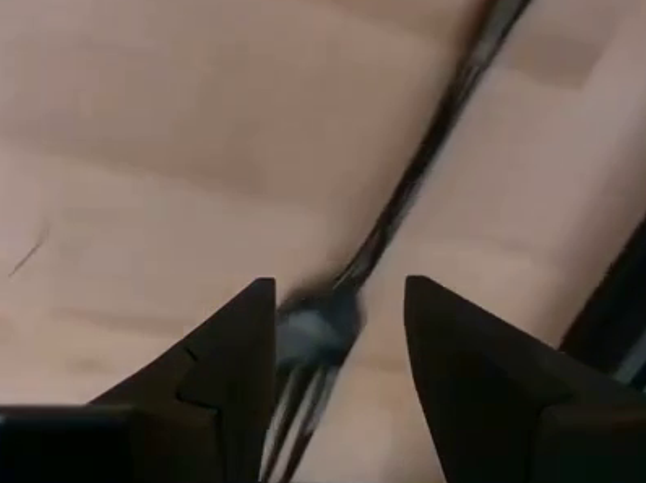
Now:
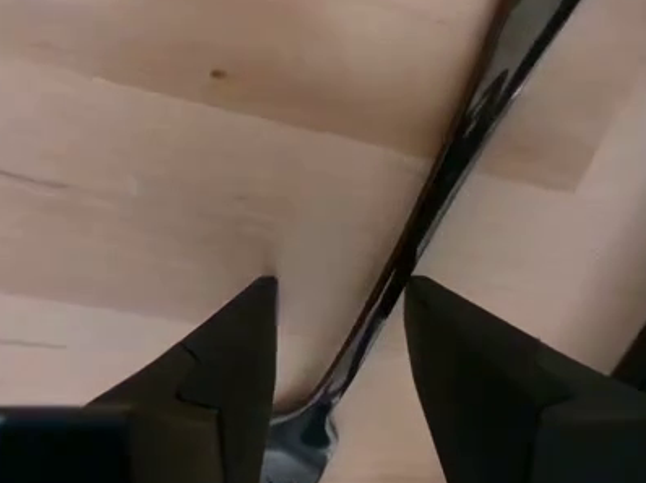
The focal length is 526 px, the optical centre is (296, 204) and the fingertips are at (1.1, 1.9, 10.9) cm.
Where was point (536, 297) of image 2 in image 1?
[546, 191]
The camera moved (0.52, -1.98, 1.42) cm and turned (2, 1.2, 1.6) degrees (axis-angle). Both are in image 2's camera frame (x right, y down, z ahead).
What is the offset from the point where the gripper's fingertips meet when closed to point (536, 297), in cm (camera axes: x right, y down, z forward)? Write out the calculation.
Same point in image 1: (546, 191)
Lens distortion: small
With the camera's turn undone = (546, 191) rotated by (-2, -1.2, -1.6) degrees = (532, 203)
Shift in y = 203 - 297 = -94 px
Pixels from centre = 203 - 204 = -1 px
Depth = (focal length × move down - pixels from centre × move ahead) / shift = (526 × (-1.98) - (-1) × 1.42) / (-94) = (-1041.48 - (-1.42)) / (-94) = -1040.06 / (-94) = 11.1 cm
Right of the camera = (x - centre x) × depth / focal length = (536 - 296) × 11.1 / 526 = 5.1 cm
Down from the camera = (y - centre y) × depth / focal length = (297 - 204) × 11.1 / 526 = 2.0 cm
Offset = (right, down, depth) - fingertips = (5.1, 2.0, 11.1) - (1.1, 1.9, 10.9) = (4.0, 0.1, 0.2) cm
Between the fingers? maybe
